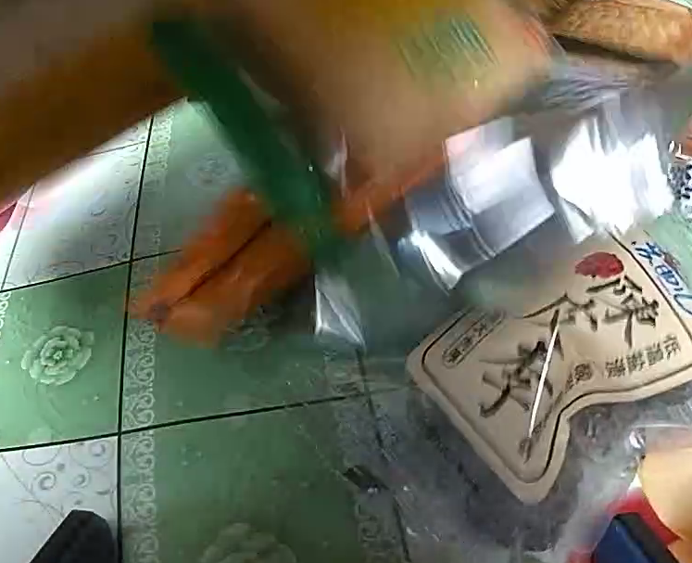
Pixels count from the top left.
[request] Find the depth of the point at column 138, row 527. Answer in m. Number only.
[reply] 0.109
[request] depth of the point at column 469, row 505
Answer in m. Number only.
[reply] 0.112
[request] Now find how far the point at column 69, row 232 is from the point at column 469, row 505. Answer in m. Number only.
[reply] 0.149
[request] Estimate the distance from the camera to the point at column 149, row 128. Answer in m. Number only.
[reply] 0.216
[request] ok so the point at column 625, row 38 and the point at column 641, row 255, which one is further away from the camera in this shot
[reply] point at column 625, row 38
[request] Kindly provide the distance between the point at column 138, row 527 and the point at column 625, row 38. Answer in m. Number only.
[reply] 0.217
[request] Tell me if the point at column 69, row 232 is beyond 0.088 m from the camera. Reply YES or NO.
[reply] YES
